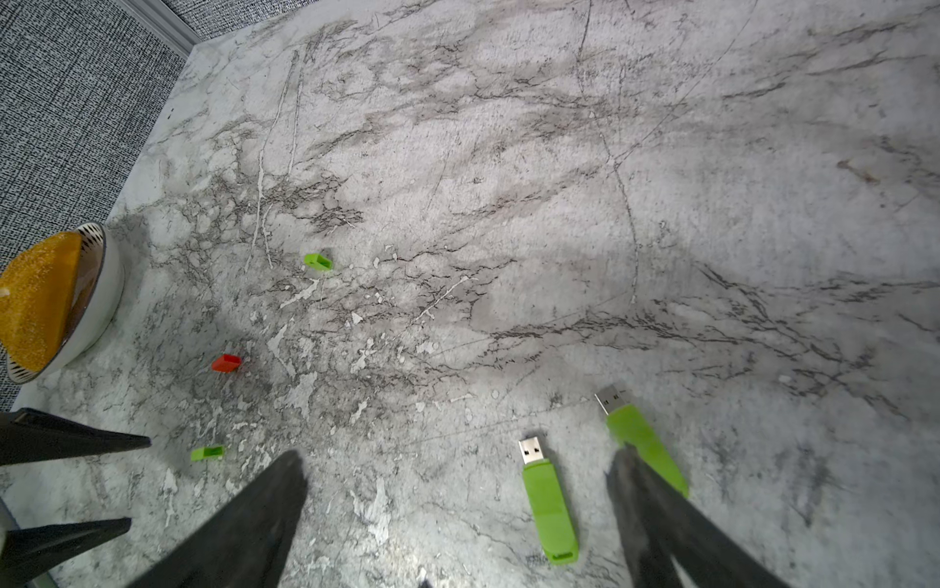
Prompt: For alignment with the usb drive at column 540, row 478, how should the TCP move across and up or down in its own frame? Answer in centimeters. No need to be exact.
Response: Right by 4 cm; down by 8 cm.

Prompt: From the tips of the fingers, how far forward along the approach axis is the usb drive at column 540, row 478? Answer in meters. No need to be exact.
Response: ~0.06 m.

